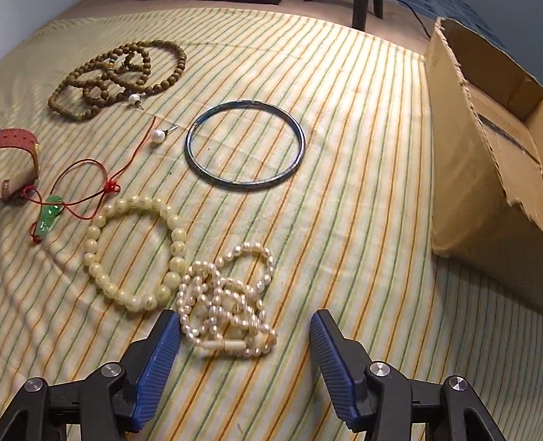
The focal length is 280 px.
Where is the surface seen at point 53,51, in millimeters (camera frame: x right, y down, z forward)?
(-274, -233, 230)

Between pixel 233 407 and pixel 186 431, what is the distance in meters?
0.024

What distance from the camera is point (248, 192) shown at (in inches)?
5.76

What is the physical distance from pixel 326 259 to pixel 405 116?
13.8 cm

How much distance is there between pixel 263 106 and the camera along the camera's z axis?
177 millimetres

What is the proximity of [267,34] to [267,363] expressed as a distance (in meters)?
0.275

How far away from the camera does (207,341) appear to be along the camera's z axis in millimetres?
111

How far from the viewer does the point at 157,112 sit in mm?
171

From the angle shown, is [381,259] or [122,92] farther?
[122,92]

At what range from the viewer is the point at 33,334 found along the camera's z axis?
100mm

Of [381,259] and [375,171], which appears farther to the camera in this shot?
[375,171]

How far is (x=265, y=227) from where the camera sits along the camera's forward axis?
0.454 ft

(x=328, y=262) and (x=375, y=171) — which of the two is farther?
(x=375, y=171)

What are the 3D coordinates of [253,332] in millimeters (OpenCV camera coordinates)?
(-7, 48, 114)

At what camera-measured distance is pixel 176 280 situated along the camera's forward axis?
12.2 cm

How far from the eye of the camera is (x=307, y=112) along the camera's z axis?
17.7 centimetres

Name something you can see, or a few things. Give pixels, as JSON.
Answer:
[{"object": "open cardboard box", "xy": [514, 186]}, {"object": "dark bangle", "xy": [245, 150]}, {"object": "cream bead bracelet", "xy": [133, 254]}]

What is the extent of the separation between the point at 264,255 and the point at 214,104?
4.38 inches
